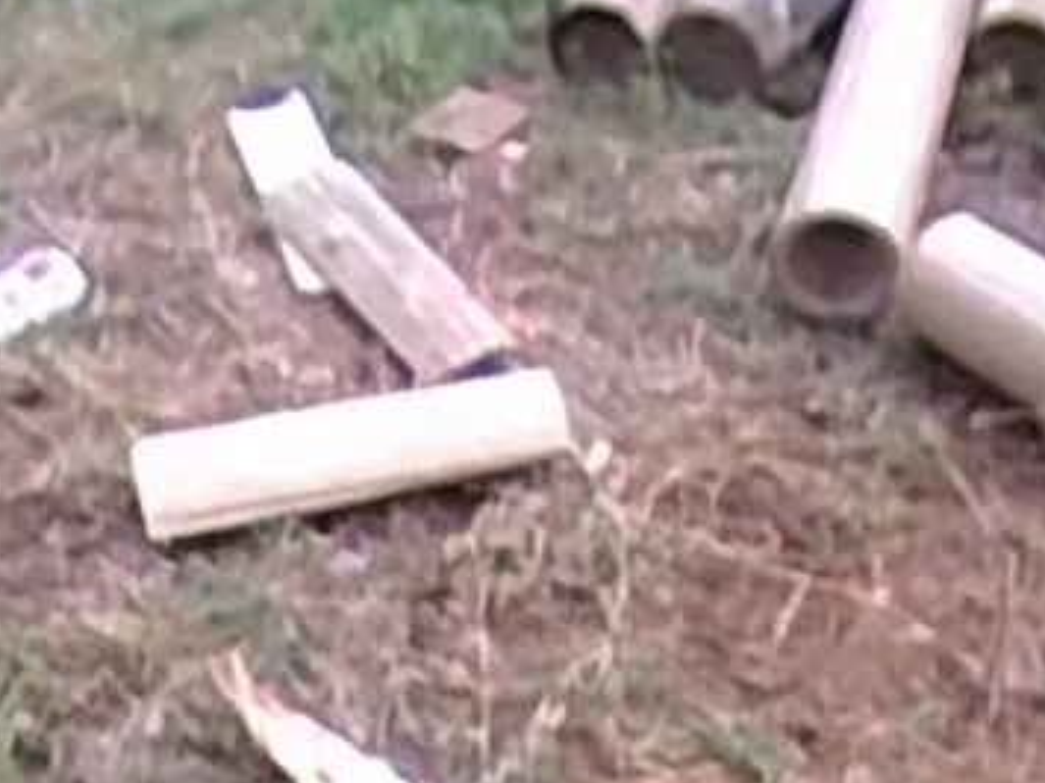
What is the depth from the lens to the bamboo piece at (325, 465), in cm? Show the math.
Opposite edges: (135, 492), (567, 412)
True span parallel to the image plane ≈ 20.2 cm
Apparent span = √((567 - 135)² + (492 - 412)²) = 439 px
Focal length ≈ 2250 px
Depth = focal length × true span / apparent span = 2250 × 20.2 / 439 = 103.5 cm
